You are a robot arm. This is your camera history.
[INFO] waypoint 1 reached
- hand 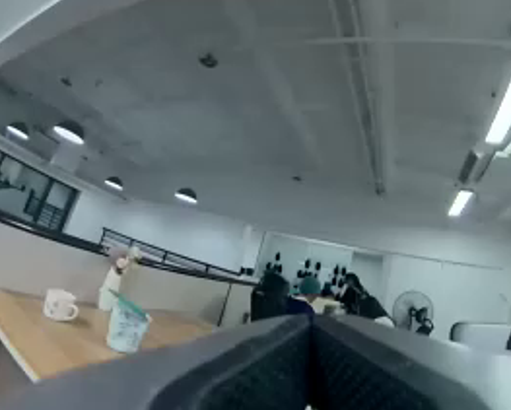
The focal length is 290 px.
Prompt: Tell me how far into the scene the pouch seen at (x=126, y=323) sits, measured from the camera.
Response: 0.92 m or so.

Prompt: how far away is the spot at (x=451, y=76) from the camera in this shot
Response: Roughly 2.45 m from the viewpoint.

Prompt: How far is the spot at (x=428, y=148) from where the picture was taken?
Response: Roughly 3.79 m from the viewpoint.

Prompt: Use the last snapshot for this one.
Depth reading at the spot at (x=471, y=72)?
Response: Looks like 2.28 m.

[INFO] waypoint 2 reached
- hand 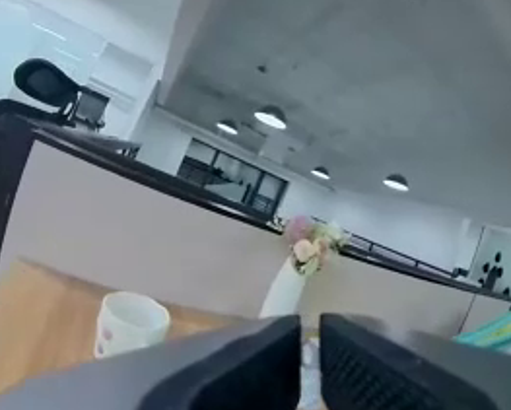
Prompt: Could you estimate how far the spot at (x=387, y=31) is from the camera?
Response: Around 2.90 m.

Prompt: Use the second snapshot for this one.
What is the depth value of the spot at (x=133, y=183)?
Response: Its depth is about 0.60 m.

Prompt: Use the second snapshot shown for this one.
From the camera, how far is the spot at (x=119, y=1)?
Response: Depth: 4.03 m.

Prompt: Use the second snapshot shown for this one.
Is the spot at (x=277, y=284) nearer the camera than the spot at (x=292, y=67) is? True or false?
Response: true

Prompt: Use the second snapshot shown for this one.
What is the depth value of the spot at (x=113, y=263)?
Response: 0.61 m from the camera.

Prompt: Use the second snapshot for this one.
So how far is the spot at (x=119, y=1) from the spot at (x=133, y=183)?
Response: It comes to 5.16 m.

